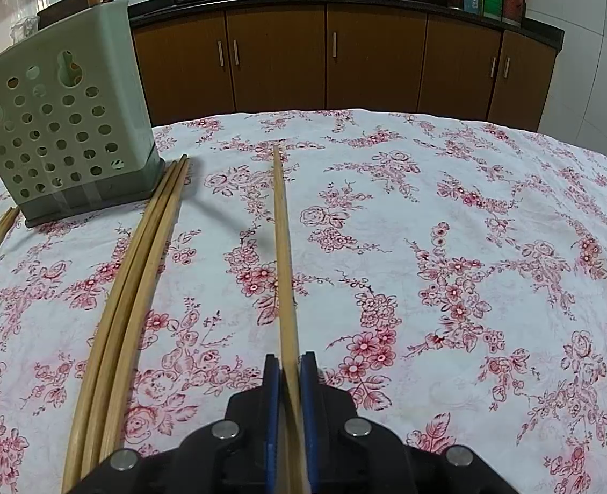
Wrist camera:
What's the distance from my viewpoint to point <122, 332>?
13.6cm
What's the range from the camera to point <92, 235>?
19.3cm
What is the distance between the camera and the green perforated utensil holder at <60, 116>?
16.0cm
Checking: how far is point <37, 184> from my camera right now?
18.8cm
Is the camera closer to point <355, 184> than to point <397, 354>? (yes/no)
no
Tell me how far into the scene point <460, 247> sits, measured from the camera.
18.4cm
How far into the scene is point <481, 118>, counting from the camera?
136.6cm
Length of the straight line joining the green perforated utensil holder at <60, 116> and point <460, 247>?
26.6cm
